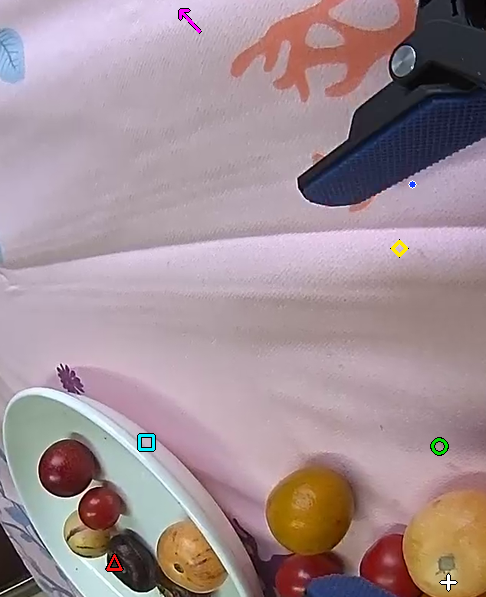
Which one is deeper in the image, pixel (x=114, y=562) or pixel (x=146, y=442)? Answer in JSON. {"answer": "pixel (x=114, y=562)"}
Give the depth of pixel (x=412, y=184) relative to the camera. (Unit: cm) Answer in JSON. {"answer_cm": 13.6}
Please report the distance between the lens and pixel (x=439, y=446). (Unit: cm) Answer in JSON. {"answer_cm": 15.7}
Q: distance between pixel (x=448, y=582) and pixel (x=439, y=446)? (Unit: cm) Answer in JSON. {"answer_cm": 5.0}
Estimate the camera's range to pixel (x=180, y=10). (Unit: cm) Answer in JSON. {"answer_cm": 15.3}
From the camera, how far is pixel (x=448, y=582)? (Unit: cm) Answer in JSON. {"answer_cm": 13.2}
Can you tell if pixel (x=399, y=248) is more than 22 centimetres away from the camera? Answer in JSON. {"answer": false}
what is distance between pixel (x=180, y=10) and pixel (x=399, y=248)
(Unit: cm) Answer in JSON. {"answer_cm": 11.5}
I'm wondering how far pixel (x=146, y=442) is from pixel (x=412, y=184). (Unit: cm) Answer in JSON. {"answer_cm": 17.0}
